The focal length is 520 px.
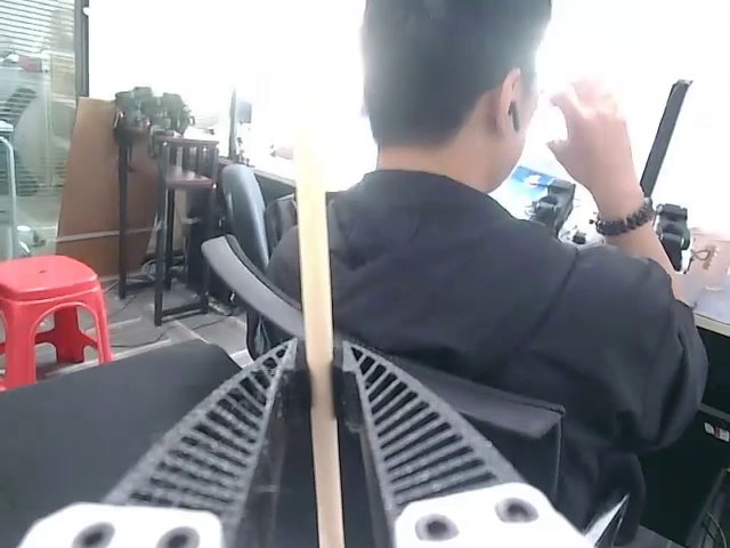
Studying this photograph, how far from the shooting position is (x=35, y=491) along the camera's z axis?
0.406m

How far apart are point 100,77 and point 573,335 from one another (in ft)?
4.180

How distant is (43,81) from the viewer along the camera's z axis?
1.232 meters

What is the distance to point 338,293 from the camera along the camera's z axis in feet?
1.309

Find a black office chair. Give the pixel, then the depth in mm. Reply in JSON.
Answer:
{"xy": [242, 212], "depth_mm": 850}

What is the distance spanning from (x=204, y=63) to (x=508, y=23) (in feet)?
3.615

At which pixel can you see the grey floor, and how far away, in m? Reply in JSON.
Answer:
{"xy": [148, 328], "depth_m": 1.138}

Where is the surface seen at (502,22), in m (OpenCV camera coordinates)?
(0.099, -0.166, 0.356)

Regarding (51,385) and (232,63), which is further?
(232,63)

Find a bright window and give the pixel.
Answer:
(228, 53)

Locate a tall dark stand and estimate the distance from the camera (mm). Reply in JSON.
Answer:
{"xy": [172, 193], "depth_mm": 1167}

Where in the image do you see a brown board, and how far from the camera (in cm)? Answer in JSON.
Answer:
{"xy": [90, 172], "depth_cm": 117.6}

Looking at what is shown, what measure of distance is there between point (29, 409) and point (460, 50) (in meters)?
0.482

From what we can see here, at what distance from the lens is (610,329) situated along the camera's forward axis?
0.379 metres

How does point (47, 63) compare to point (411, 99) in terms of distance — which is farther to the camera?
point (47, 63)

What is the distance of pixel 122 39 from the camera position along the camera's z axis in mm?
1238

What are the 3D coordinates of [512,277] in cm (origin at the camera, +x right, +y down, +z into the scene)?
(11.4, 0.9, 38.1)

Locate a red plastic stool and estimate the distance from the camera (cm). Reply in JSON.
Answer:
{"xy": [46, 285], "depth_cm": 87.3}

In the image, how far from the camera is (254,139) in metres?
1.273

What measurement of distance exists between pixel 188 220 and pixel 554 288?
1.005 metres

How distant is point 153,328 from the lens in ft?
3.691

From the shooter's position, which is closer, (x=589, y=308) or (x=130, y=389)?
(x=589, y=308)

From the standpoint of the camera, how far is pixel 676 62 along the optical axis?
38.82 inches
